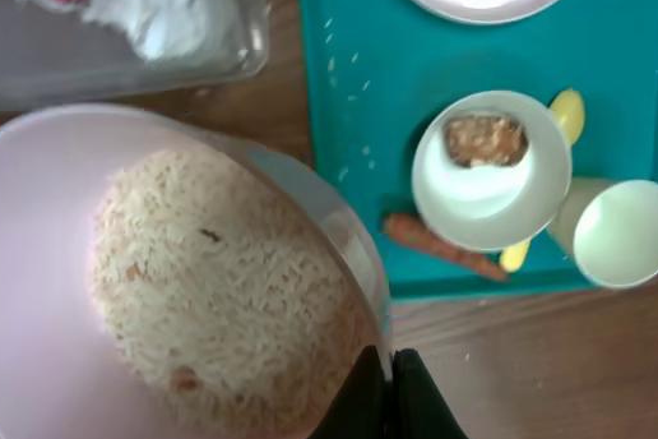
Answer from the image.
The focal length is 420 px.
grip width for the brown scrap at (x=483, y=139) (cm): 3.9
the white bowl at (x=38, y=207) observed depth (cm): 11.0
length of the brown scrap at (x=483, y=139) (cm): 6.7
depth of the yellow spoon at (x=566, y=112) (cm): 33.1
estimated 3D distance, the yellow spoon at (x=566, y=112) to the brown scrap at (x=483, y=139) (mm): 73
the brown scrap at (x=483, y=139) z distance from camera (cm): 32.3
